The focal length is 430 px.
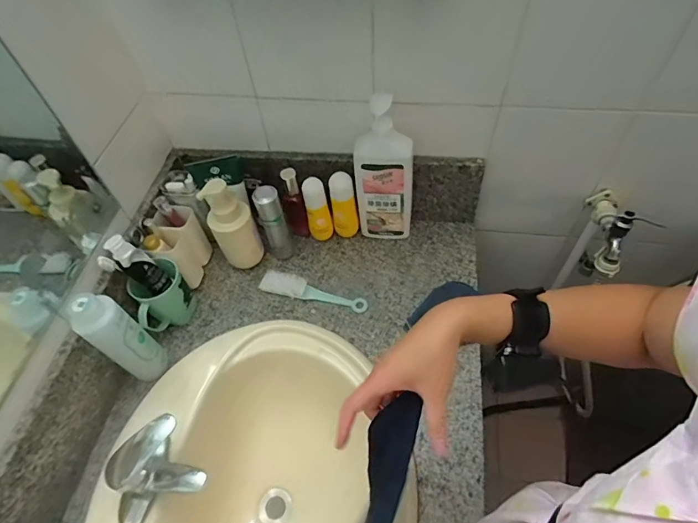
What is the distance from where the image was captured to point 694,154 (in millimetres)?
684

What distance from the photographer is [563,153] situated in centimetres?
70.6

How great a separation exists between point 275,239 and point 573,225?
56.2 cm

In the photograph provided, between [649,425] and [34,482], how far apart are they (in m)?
0.935

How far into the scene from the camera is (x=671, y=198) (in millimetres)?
756

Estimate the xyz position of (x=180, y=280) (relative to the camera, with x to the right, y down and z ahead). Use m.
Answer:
(-0.277, 0.030, 0.706)

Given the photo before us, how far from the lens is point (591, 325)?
39.5 cm

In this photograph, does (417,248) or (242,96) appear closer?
(242,96)

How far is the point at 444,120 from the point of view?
0.689 meters

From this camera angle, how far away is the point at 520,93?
2.031ft

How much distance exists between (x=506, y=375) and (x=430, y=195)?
0.449m

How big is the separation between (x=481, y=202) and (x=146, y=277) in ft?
1.967

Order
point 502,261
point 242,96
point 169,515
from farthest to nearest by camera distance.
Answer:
point 502,261 > point 242,96 > point 169,515

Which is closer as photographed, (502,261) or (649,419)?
(649,419)

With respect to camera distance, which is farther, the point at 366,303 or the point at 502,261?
the point at 502,261

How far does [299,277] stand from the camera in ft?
2.523

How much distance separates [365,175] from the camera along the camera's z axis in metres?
0.704

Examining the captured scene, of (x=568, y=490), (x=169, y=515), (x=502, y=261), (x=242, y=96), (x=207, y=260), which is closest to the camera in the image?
(x=568, y=490)

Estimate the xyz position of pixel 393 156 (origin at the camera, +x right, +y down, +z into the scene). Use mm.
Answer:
(68, -162, 664)

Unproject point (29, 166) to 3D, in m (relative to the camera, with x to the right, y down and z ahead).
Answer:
(-0.586, -0.174, 0.788)

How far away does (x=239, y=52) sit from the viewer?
25.13 inches

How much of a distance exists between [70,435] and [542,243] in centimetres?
86.0

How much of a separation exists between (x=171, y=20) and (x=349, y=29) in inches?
10.11
